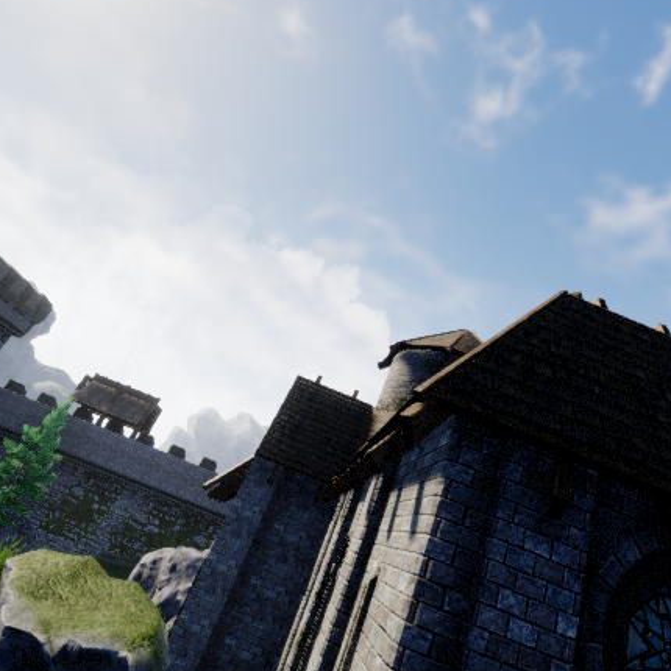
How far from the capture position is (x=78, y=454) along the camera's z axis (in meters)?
43.7

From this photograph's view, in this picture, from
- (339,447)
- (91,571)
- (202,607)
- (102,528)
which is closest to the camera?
(91,571)

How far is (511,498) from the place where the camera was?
5090mm

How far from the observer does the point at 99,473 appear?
143 ft

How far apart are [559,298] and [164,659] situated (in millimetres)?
6724

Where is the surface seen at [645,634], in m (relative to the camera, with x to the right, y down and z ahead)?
(3.33, 3.16, 5.32)

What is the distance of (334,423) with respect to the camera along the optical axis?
18202mm

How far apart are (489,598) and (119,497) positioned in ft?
143

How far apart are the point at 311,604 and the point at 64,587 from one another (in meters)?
6.57

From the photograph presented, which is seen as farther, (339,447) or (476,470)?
(339,447)

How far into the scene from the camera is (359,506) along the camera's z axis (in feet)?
37.1

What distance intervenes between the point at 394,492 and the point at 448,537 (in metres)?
2.71

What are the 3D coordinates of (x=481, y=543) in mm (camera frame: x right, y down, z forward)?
(1505, 2067, 5125)

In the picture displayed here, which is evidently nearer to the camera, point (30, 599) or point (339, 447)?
point (30, 599)

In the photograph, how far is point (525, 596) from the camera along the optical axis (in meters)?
4.81

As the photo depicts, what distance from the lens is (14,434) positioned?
43.9 meters

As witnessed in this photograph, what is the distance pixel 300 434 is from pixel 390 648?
12.6m

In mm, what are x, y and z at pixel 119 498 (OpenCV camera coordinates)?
(-16273, 12380, 43310)

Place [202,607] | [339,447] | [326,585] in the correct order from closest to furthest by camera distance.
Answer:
[326,585]
[202,607]
[339,447]

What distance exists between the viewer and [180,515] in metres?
43.0

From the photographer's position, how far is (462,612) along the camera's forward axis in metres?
4.92

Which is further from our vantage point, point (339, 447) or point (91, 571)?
point (339, 447)

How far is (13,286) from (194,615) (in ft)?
103
